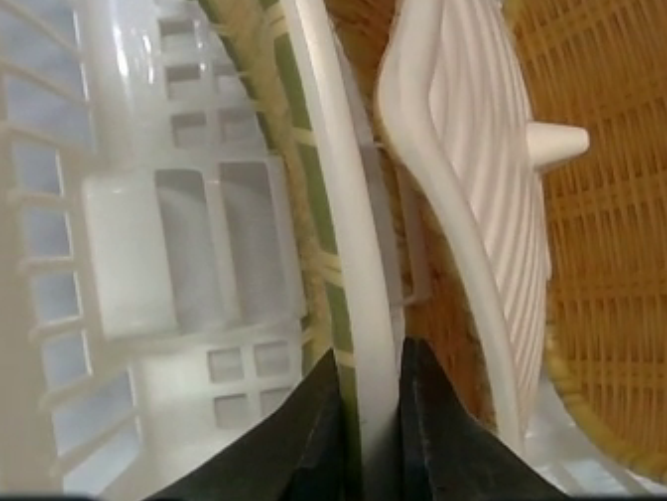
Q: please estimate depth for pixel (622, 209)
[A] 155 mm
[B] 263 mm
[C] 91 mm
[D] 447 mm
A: B
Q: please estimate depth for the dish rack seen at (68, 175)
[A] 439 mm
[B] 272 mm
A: B
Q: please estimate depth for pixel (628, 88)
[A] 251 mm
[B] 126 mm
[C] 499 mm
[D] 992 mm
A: A
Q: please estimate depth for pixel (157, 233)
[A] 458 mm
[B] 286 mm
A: B
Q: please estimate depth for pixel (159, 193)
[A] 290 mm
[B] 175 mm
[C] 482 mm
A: A
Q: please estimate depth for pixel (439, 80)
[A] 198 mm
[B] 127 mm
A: B
